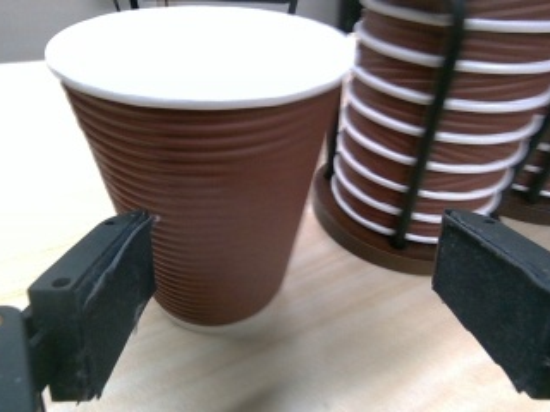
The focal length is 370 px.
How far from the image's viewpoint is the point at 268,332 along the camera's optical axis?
161 mm

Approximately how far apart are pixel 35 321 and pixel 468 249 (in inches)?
3.48

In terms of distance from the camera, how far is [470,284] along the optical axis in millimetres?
86

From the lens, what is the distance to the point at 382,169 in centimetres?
17.7

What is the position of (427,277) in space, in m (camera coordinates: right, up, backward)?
(0.077, -0.036, -0.193)

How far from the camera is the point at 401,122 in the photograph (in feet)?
0.526

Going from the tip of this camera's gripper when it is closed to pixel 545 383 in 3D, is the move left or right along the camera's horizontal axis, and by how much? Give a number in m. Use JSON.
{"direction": "right", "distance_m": 0.045}

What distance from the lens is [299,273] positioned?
0.188 meters

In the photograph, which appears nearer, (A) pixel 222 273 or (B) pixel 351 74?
(A) pixel 222 273

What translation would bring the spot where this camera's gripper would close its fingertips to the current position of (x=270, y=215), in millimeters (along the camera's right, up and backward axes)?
(-6, 4, -9)

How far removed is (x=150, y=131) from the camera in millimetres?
93

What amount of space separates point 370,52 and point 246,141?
0.312 ft

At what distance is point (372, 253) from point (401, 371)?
0.059 m

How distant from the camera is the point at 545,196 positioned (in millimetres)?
229

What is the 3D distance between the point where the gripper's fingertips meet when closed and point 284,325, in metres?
0.067

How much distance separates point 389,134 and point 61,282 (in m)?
0.143

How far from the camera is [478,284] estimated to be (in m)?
0.083

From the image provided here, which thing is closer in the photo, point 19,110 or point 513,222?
point 513,222

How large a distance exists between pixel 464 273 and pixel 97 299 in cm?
7.9

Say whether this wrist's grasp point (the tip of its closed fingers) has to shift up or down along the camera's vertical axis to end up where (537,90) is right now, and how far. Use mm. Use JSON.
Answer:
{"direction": "up", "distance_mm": 53}

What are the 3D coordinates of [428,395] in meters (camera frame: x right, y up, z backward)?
(0.059, -0.073, -0.145)

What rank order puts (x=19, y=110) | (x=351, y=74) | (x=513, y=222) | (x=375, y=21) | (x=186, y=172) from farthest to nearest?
(x=19, y=110) → (x=513, y=222) → (x=351, y=74) → (x=375, y=21) → (x=186, y=172)

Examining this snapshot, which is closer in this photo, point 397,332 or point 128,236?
point 128,236

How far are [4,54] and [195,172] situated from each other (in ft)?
5.029

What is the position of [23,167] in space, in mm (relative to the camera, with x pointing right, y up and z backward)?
(-168, 26, -240)

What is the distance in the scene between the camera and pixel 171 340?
0.502 ft

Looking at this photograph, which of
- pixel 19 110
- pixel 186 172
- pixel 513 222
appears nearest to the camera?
pixel 186 172
